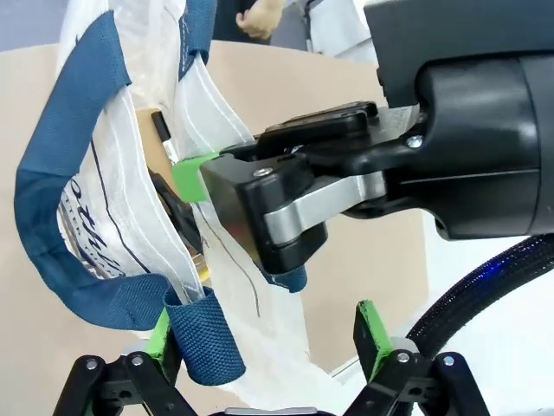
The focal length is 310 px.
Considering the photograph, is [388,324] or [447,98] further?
[388,324]

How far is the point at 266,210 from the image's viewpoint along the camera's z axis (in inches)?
3.42

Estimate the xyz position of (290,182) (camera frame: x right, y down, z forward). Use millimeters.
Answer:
(2, -12, 88)

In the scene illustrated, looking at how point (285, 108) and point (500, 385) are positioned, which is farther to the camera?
point (500, 385)

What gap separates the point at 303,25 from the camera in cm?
147.6

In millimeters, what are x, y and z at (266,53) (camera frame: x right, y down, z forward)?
(-30, -303, 497)

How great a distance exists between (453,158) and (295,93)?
501mm

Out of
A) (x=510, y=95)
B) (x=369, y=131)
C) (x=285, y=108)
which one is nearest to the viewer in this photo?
(x=510, y=95)

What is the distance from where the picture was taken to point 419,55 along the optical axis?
81 mm

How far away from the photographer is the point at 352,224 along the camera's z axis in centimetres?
61.2

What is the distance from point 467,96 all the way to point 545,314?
0.94 meters

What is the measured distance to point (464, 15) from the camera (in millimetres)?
68

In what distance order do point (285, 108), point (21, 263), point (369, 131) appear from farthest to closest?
point (285, 108), point (21, 263), point (369, 131)

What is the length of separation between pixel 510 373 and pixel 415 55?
3.546 ft

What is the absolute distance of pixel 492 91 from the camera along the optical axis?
2.80 inches

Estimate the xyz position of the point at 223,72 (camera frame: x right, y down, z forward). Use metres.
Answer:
(-0.094, -0.240, 0.447)

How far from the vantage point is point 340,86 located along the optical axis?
60.6 centimetres

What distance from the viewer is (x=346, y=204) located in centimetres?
9.5

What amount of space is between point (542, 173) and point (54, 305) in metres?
0.44

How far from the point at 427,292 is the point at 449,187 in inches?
32.01

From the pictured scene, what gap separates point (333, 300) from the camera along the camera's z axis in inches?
22.61

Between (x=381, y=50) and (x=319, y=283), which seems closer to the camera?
(x=381, y=50)

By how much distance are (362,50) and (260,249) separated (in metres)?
1.16
